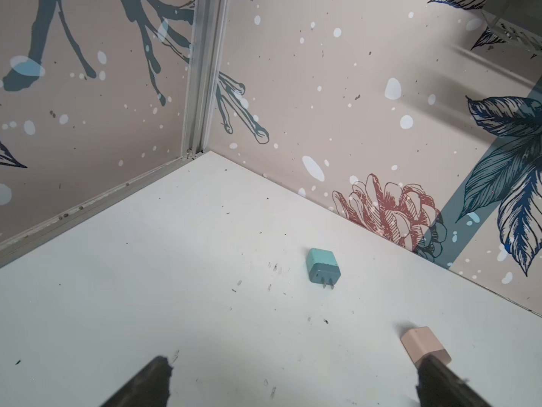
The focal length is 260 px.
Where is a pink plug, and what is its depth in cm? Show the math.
Position in the image: (424, 344)
Edge pixels: (410, 358), (438, 340)
Size in the image = √((438 - 410)² + (358 - 340)²) = 33 px
Real size ≈ 4.4 cm
Distance from the camera = focal length × real size / size in the image = 260 × 4.4 / 33 = 34.7 cm
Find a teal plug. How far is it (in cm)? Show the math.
Position in the image: (323, 265)
Edge pixels: (306, 265), (340, 271)
Size in the image = √((340 - 306)² + (271 - 265)²) = 35 px
Real size ≈ 5.0 cm
Distance from the camera = focal length × real size / size in the image = 260 × 5.0 / 35 = 37.1 cm
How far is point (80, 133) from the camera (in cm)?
34.6
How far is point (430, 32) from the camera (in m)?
0.41
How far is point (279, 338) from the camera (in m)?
0.29
